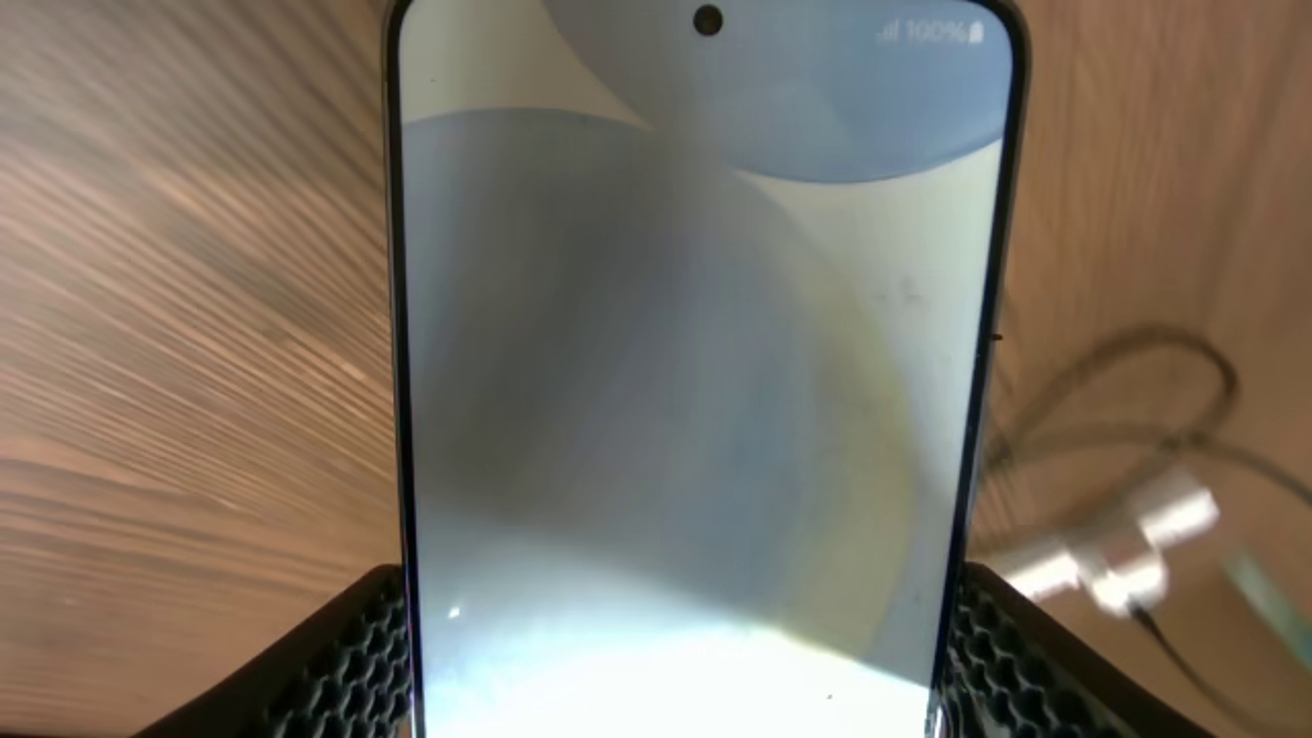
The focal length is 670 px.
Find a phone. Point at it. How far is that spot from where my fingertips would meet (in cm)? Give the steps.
Where the fingertips would meet: pixel (651, 606), depth ≈ 9.5 cm
Phone: pixel (700, 177), depth ≈ 7.5 cm
Forward = object depth - fingertip depth = 7.5 - 9.5 = -2.0 cm
Right of the fingertips ≈ 0.6 cm
Down from the fingertips ≈ -5.5 cm
Total distance = √(forward² + right² + down²) = √((-2.0)² + 0.6² + (-5.5)²) = 5.9 cm
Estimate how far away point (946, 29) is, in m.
0.07
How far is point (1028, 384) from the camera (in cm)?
31.8
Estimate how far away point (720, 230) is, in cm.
7.6
